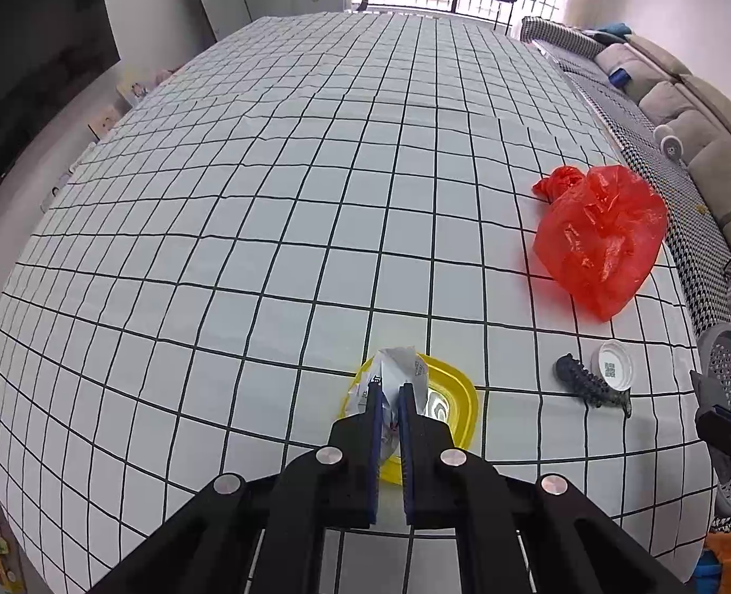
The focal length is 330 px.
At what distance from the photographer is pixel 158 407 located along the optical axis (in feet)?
0.60

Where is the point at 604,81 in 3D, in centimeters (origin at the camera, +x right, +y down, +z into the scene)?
(151.3, -144.6, 135.5)

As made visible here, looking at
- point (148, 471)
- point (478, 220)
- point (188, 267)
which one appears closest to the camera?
point (148, 471)

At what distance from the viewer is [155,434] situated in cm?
17.2

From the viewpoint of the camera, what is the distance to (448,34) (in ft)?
1.84

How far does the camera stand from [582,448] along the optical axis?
16.6 cm

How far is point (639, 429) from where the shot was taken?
0.17 metres

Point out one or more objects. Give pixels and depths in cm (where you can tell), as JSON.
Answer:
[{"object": "crumpled white wrapper", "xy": [398, 372]}, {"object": "yellow plastic lid", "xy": [457, 399], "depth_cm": 17.5}, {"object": "checked tablecloth", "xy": [283, 193], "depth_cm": 27.3}]

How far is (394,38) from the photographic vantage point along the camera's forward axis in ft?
1.70

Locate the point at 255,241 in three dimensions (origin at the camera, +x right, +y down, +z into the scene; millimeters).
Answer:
(-88, -44, 247)

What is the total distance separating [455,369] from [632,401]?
15.7cm

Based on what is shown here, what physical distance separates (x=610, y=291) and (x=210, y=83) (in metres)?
0.62

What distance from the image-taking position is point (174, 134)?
34.4 cm

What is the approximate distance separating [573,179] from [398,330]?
0.648 ft

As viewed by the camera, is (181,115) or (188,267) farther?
(181,115)

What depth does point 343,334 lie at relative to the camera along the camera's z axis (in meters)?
0.21

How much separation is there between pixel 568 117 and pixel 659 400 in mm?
426

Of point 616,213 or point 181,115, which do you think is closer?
point 616,213
